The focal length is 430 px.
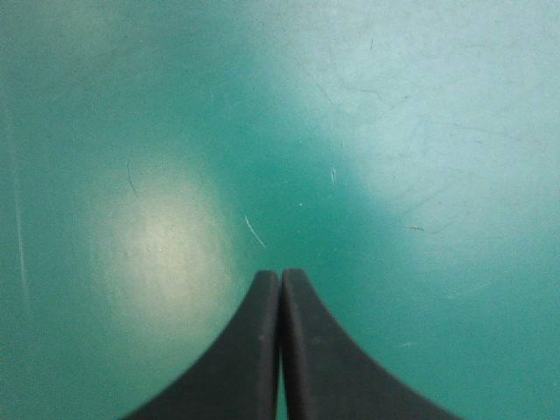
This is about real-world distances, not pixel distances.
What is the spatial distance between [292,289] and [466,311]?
0.160m

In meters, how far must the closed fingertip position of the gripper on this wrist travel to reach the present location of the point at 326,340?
0.040

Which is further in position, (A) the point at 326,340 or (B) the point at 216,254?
(B) the point at 216,254

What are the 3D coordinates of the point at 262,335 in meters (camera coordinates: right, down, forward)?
(-0.003, 0.028, 0.083)

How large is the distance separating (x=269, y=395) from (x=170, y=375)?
209 mm

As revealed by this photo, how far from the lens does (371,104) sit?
223 millimetres

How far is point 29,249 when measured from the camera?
256 mm

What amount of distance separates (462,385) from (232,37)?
21.9 cm

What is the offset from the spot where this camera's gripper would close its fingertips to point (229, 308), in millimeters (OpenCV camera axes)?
(-28, 36, 123)

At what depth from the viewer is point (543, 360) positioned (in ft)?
0.730

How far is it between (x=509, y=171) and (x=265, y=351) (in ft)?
0.612

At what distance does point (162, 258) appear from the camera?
9.66 inches

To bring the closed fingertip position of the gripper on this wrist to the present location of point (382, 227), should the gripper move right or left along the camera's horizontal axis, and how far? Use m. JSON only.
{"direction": "right", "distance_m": 0.054}

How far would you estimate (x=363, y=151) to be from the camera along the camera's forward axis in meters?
0.226

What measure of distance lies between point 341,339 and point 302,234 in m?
0.152

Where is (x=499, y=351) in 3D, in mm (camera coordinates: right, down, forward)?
(115, 84, 225)

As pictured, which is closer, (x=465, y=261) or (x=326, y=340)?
(x=326, y=340)

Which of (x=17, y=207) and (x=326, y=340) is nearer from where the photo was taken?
(x=326, y=340)

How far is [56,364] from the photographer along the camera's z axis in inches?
10.21

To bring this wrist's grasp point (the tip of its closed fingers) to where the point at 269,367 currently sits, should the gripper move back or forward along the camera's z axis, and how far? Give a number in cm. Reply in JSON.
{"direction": "back", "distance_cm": 4.6}

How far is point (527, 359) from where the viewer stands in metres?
0.224

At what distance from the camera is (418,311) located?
0.751ft

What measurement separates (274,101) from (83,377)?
196 millimetres

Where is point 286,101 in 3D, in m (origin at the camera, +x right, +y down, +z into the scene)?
(0.005, -0.046, 0.229)

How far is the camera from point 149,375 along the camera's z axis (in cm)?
25.2
